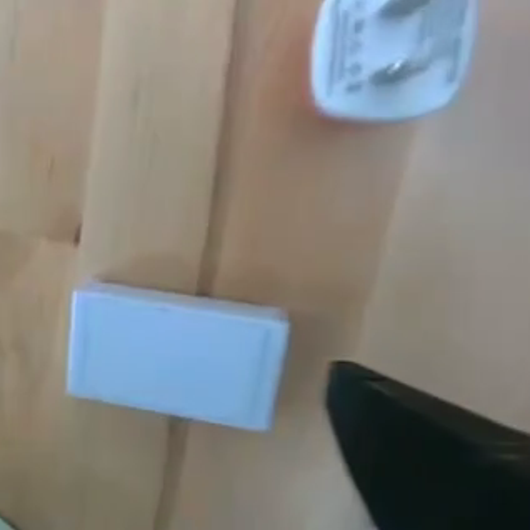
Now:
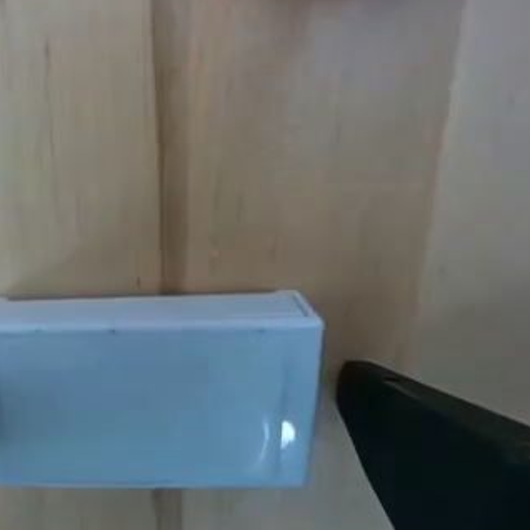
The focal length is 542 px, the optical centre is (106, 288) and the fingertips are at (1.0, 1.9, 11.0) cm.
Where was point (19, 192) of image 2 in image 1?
[122, 217]
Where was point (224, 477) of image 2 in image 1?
[213, 416]
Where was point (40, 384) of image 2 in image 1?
[114, 331]
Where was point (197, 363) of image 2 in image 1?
[208, 341]
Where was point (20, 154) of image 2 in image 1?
[126, 195]
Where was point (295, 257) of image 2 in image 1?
[283, 286]
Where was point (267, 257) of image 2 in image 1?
[266, 282]
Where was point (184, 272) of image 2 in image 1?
[213, 283]
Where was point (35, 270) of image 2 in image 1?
[122, 266]
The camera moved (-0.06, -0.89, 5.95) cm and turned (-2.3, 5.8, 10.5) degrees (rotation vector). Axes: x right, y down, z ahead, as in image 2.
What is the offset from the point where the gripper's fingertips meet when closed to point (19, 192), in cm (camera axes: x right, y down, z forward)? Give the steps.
In image 1: (122, 217)
Lens distortion: small
Corrected for the turn = (122, 217) rotated by (2.3, -5.8, -10.5) degrees = (52, 198)
Shift in x = 52 - 19 = 33 px
Pixels from centre = 52 - 106 = -54 px
Depth = (focal length × move right - pixels from centre × move ahead) / shift = (542 × (-0.06) - (-54) × 5.95) / 33 = (-32.52 - (-321.3)) / 33 = 288.78 / 33 = 8.8 cm
Right of the camera = (x - centre x) × depth / focal length = (19 - 106) × 8.8 / 542 = -1.4 cm
Down from the camera = (y - centre y) × depth / focal length = (192 - 288) × 8.8 / 542 = -1.6 cm
Offset = (right, down, depth) - fingertips = (-1.4, -1.6, 8.8) - (1.0, 1.9, 11.0) = (-2.4, -3.5, -2.2) cm
Between the fingers? no
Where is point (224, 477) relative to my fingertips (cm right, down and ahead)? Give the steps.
In image 1: (213, 416)
Lens distortion: small
Corrected for the turn = (213, 416) rotated by (2.3, -5.8, -10.5) degrees = (176, 375)
Shift in y = 375 - 477 = -102 px
Pixels from centre = 375 - 288 = 87 px
Depth = (focal length × move down - pixels from centre × move ahead) / shift = (542 × (-0.89) - 87 × 5.95) / (-102) = (-482.38 - 517.65) / (-102) = -1000.03 / (-102) = 9.8 cm
Right of the camera = (x - centre x) × depth / focal length = (224 - 106) × 9.8 / 542 = 2.1 cm
Down from the camera = (y - centre y) × depth / focal length = (477 - 288) × 9.8 / 542 = 3.4 cm
Offset = (right, down, depth) - fingertips = (2.1, 3.4, 9.8) - (1.0, 1.9, 11.0) = (1.1, 1.5, -1.2) cm
Between the fingers? maybe
